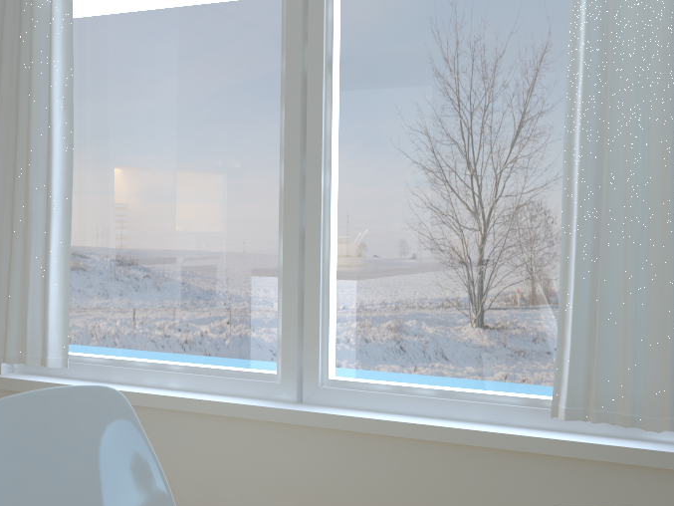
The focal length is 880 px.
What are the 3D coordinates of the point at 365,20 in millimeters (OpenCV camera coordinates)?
(100, -805, 3030)

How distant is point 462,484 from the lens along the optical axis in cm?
281

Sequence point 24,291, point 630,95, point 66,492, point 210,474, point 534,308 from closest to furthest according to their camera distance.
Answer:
point 66,492, point 630,95, point 534,308, point 210,474, point 24,291

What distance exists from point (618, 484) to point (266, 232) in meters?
1.47

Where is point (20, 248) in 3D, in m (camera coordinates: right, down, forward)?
(-1.24, -0.02, 3.50)

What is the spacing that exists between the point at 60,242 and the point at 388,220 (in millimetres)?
1337

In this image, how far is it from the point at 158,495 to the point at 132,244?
2.08 m

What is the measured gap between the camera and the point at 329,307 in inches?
122

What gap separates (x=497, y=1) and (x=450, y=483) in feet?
5.12

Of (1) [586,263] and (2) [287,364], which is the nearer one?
(1) [586,263]

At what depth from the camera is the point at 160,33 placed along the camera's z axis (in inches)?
135

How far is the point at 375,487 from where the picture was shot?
9.68 feet

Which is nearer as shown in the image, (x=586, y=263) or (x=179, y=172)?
(x=586, y=263)

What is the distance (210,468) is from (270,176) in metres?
1.08

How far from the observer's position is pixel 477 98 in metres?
2.86

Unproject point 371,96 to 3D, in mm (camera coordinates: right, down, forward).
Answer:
(121, -541, 3026)

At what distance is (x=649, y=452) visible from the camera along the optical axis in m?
2.51

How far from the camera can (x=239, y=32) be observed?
3.26m

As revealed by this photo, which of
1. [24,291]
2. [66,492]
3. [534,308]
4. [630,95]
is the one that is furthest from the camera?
[24,291]

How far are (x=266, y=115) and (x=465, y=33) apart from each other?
793mm

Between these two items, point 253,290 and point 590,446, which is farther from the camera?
point 253,290

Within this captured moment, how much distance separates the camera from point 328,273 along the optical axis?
3.10 m

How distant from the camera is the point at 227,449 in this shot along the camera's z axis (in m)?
3.21
